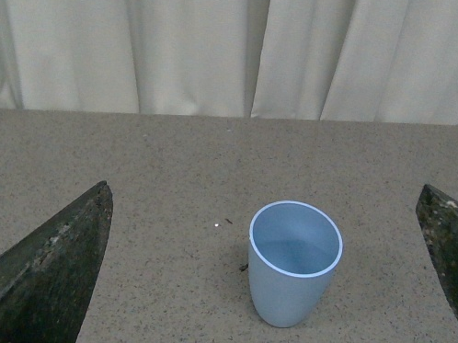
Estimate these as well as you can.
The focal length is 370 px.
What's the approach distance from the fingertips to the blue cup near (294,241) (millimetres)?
About 180mm.
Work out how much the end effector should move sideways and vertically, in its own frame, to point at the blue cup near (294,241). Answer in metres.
Right by 0.056m / down by 0.213m.
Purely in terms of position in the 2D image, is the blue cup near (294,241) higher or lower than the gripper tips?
Lower.
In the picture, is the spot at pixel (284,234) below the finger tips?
Yes.
